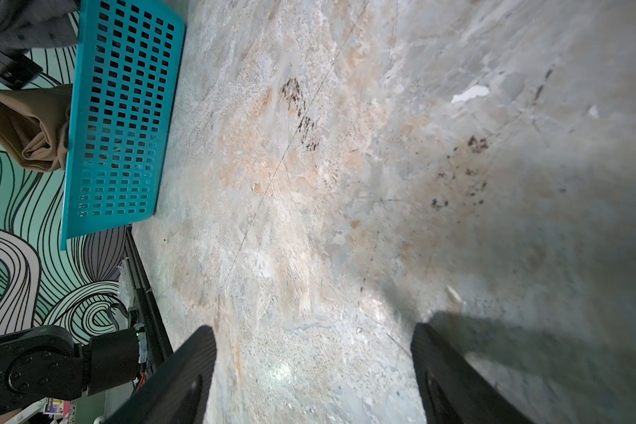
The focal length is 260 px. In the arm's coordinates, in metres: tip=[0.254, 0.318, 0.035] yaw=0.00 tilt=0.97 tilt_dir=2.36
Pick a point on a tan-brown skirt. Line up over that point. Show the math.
Tan-brown skirt: at (30, 130)
Going straight down, the gripper lands at: (355, 322)
Gap right in the image ~ -0.365 m
Gap up in the image ~ 0.150 m
Image right, in the arm's axes = (cos(yaw), sin(yaw)) = (cos(0.00), sin(0.00)) = (1.000, 0.000)
Image up, in the arm's axes = (-sin(yaw), cos(yaw)) = (0.000, 1.000)
Move = gap right * image right + gap up * image up = -0.365 * (1.000, 0.000) + 0.150 * (0.000, 1.000) = (-0.365, 0.150) m
Goal = tip + move = (0.254, 0.318) + (-0.365, 0.150) = (-0.111, 0.468) m
Distance to move = sqrt((-0.365)**2 + 0.150**2) = 0.395 m
Lined up already (within 0.02 m)? 0.395 >= 0.02, so no
